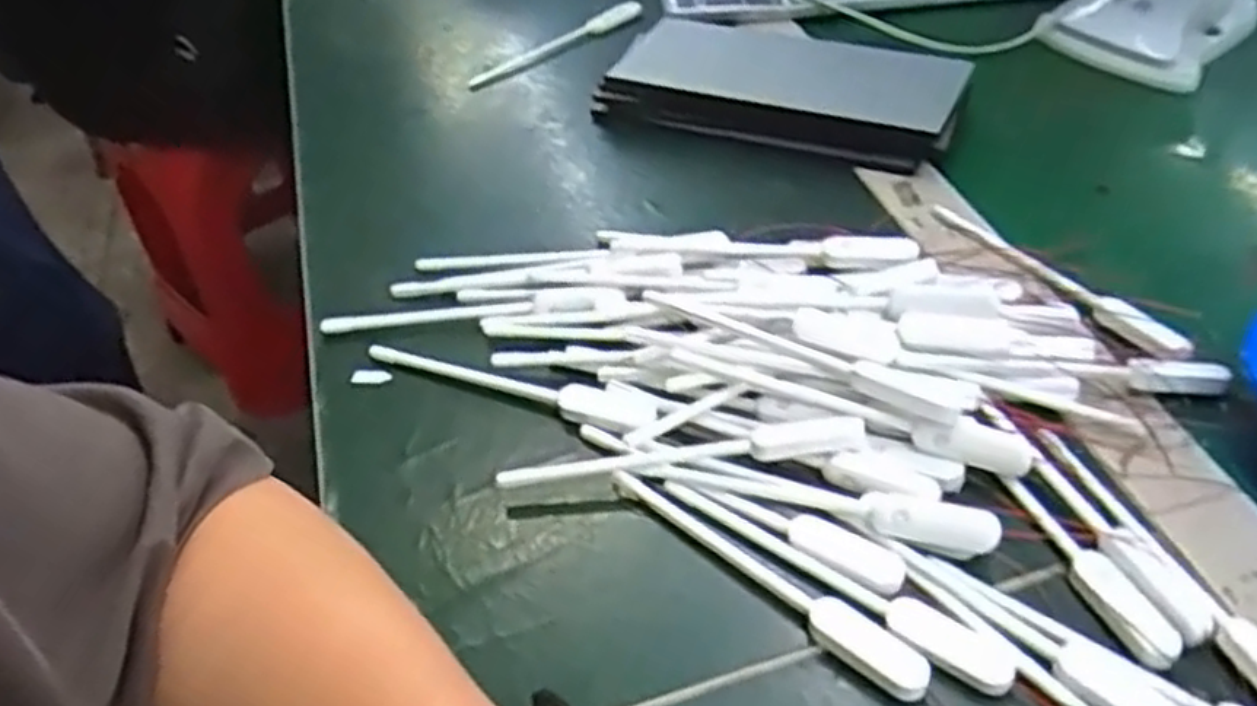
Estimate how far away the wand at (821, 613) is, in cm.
36.7
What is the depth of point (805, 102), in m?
0.59
